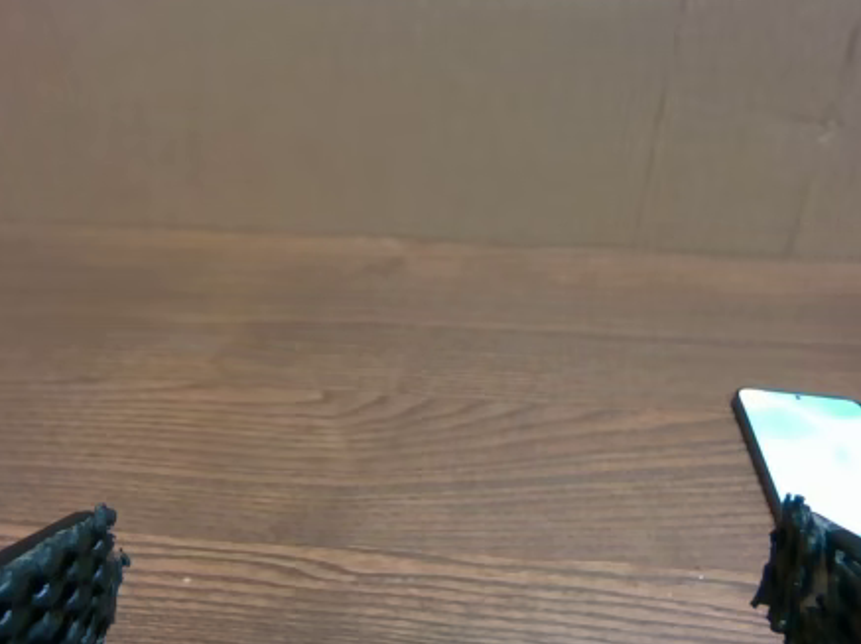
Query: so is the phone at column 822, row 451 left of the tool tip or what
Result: No.
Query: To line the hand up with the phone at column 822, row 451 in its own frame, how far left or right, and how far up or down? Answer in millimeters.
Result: 223 mm to the right, then 149 mm down.
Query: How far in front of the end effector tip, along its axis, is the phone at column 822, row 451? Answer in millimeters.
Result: Approx. 216 mm.
